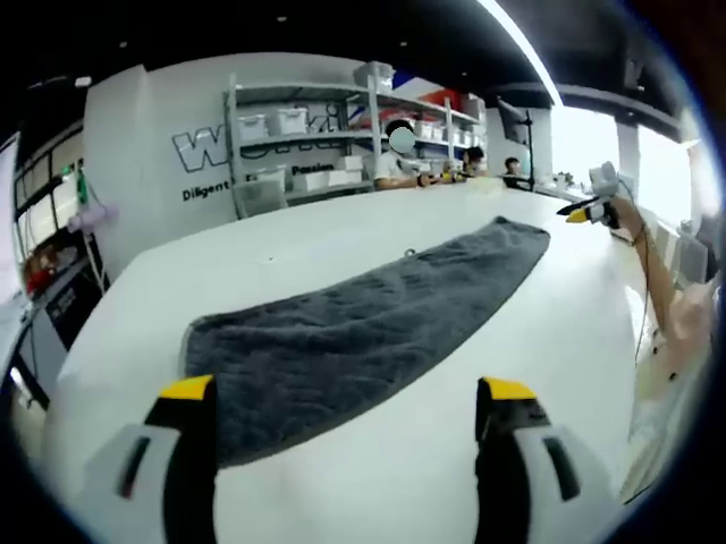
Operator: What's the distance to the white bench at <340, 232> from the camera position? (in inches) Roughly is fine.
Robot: about 22 in
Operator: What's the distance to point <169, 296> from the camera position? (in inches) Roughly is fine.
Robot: about 13 in
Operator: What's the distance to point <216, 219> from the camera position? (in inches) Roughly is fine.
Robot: about 85 in
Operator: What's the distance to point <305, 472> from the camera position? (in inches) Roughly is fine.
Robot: about 4 in
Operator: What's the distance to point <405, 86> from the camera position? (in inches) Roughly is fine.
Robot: about 124 in
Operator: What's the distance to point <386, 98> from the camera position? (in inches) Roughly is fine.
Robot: about 92 in
